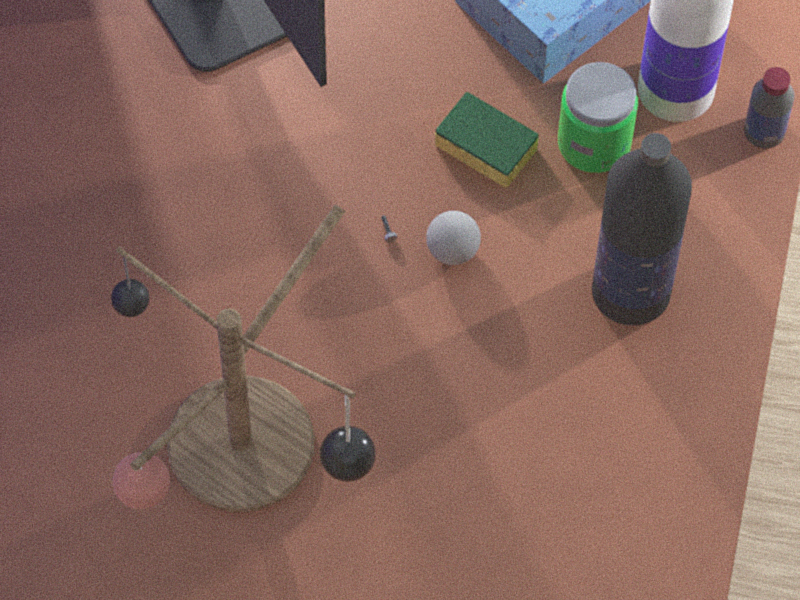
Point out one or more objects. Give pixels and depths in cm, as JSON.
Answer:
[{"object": "bottle", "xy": [769, 109], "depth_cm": 313.6}, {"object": "ball", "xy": [453, 238], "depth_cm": 308.5}]

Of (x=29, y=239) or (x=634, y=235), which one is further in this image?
(x=29, y=239)

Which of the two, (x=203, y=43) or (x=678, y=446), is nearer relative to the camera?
(x=678, y=446)

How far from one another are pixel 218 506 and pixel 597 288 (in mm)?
478

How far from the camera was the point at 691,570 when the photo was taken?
9.732 ft

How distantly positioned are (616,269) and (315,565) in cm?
44.7

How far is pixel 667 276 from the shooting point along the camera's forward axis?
302.4 centimetres

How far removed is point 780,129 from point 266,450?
689 millimetres

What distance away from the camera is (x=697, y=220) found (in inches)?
124.50

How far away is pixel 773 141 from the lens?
319.5 centimetres

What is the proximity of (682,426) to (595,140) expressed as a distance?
33.4cm

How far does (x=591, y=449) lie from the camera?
303.0cm

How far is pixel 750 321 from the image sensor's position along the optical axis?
122.20 inches

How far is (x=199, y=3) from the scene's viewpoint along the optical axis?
3280 mm

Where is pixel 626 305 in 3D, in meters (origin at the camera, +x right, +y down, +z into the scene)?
(0.245, 0.006, 3.060)

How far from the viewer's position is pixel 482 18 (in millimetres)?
3264

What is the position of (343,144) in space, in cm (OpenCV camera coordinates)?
(-6.4, -17.6, 320.5)
